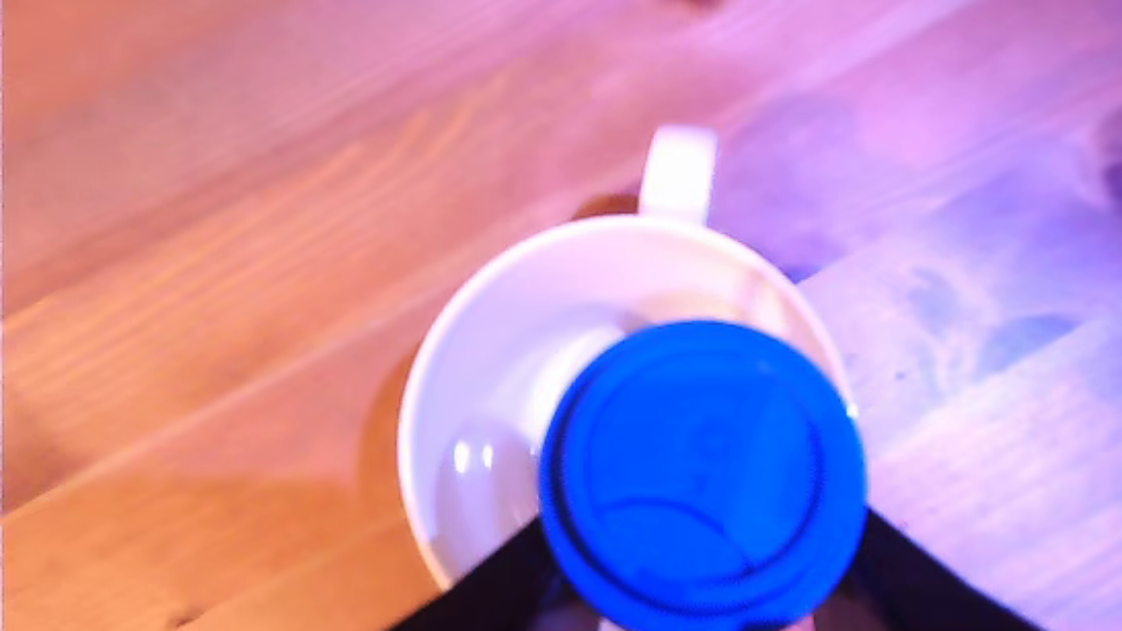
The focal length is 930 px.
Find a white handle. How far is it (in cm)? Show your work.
Location: (677, 171)
Edge pixels: (646, 166), (711, 178)
Size in the image = √((711 − 646)² + (178 − 166)²) = 66 px
True size ≈ 1.4 cm
Distance from the camera = focal length × true size ÷ size in the image = 930 × 1.4 ÷ 66 = 19.7 cm
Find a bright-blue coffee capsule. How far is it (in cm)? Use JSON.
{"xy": [701, 479], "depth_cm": 9.3}
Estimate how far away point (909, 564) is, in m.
0.100
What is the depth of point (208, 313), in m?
0.249
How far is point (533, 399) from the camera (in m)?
0.229
